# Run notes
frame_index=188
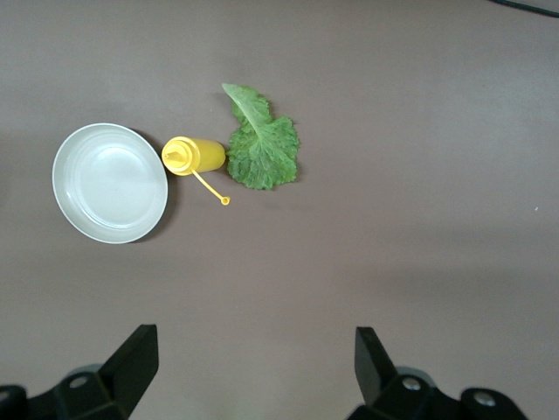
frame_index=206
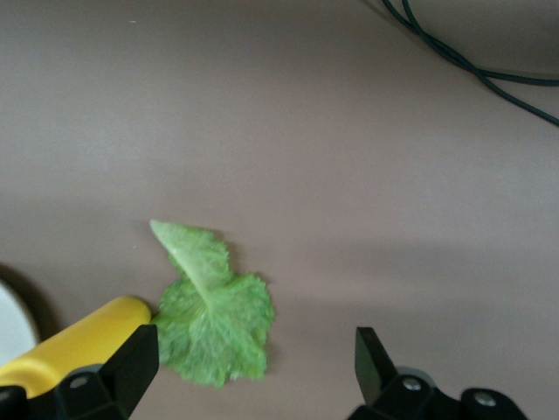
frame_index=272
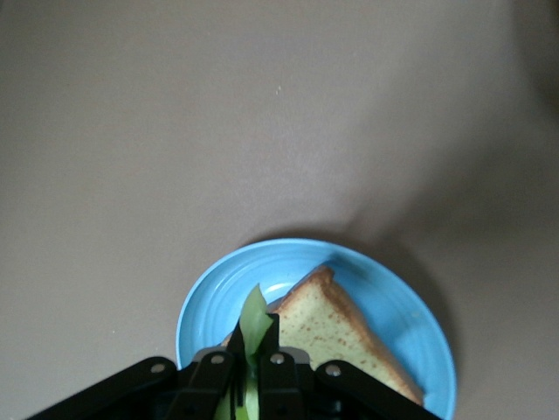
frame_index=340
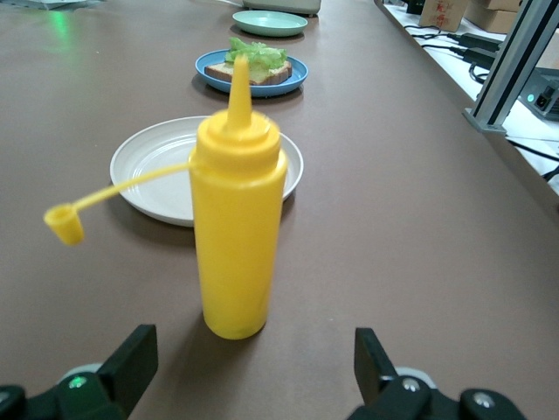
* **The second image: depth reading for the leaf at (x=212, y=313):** 309 mm
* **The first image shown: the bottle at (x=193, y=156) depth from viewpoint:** 413 mm
